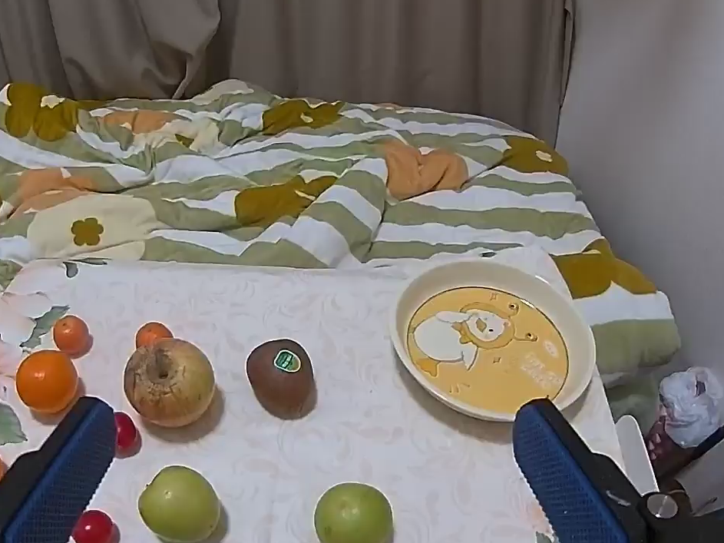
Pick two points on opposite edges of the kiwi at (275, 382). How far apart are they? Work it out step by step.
Actual size ≈ 5.1 cm
Opposite edges: (252, 390), (312, 370)
Size in pixels = √((312 − 252)² + (390 − 370)²) = 63 px
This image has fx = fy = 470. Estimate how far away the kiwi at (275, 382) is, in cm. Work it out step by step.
Distance from the camera = focal length × actual size / size in pixels = 470 × 5.1 / 63 = 38.0 cm
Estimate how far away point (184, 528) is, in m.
0.271
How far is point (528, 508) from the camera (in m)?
0.305
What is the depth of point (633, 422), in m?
0.314
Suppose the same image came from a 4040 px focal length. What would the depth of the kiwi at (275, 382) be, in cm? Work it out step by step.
Distance from the camera = focal length × actual size / size in pixels = 4040 × 5.1 / 63 = 327.0 cm
